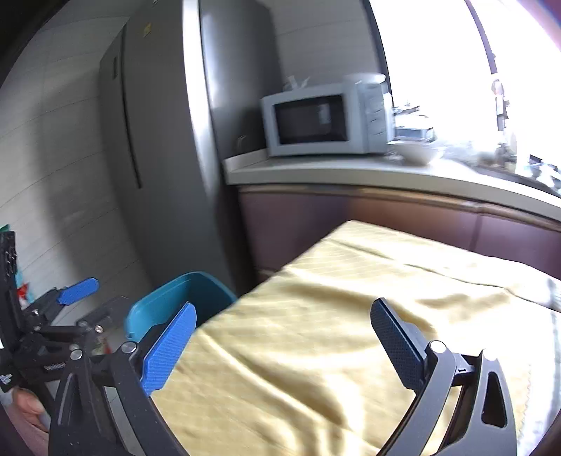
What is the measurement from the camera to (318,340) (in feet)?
0.644

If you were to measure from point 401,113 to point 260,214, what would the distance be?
76.2 centimetres

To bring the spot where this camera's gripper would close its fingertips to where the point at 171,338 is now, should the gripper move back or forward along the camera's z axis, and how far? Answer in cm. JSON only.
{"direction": "back", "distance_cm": 4.9}

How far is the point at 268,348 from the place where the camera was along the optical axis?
7.68 inches

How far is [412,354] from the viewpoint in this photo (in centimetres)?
6.4

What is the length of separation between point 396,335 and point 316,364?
11.7cm

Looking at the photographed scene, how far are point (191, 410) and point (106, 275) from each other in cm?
141.1

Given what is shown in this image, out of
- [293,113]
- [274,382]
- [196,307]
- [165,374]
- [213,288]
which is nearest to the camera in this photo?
[165,374]

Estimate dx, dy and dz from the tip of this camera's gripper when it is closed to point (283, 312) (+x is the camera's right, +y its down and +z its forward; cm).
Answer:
(0.0, 4.2, 10.7)

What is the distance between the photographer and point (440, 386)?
0.042m

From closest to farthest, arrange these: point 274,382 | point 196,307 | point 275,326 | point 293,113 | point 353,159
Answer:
point 274,382 < point 275,326 < point 196,307 < point 353,159 < point 293,113

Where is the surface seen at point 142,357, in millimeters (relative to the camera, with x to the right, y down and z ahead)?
(-52, 43, 60)

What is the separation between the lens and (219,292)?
37.8cm

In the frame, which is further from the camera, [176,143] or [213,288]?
[176,143]

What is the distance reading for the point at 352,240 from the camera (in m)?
0.347

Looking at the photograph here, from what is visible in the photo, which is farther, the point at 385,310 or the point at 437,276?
the point at 437,276

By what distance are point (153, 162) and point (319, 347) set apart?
2.851 ft

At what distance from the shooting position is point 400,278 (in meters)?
0.251

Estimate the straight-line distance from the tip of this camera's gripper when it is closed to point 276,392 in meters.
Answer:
0.094

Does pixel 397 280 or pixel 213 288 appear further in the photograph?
pixel 213 288

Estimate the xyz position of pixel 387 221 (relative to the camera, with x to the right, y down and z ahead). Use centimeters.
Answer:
(26.6, -5.4, 49.9)

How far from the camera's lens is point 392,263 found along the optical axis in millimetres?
280

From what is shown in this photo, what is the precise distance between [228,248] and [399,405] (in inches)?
27.90

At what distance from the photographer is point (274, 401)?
0.474 feet

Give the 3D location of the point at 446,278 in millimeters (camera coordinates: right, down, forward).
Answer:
(226, 49, 230)

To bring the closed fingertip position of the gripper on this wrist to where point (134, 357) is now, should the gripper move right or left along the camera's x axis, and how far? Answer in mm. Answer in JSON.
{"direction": "left", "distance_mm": 56}

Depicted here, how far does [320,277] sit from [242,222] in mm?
561
